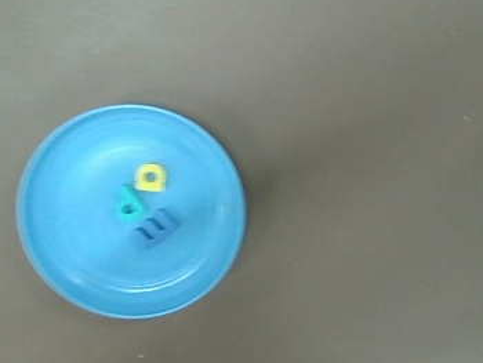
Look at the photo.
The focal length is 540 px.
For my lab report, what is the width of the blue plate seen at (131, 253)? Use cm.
19.9 cm

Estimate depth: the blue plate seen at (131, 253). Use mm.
498 mm

